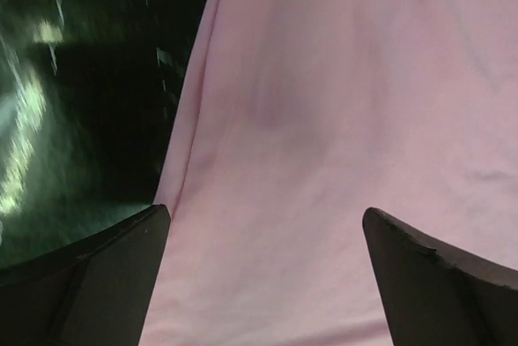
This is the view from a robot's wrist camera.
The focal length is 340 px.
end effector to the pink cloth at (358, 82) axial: 5.7 centimetres
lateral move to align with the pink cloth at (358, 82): 4.4 centimetres right
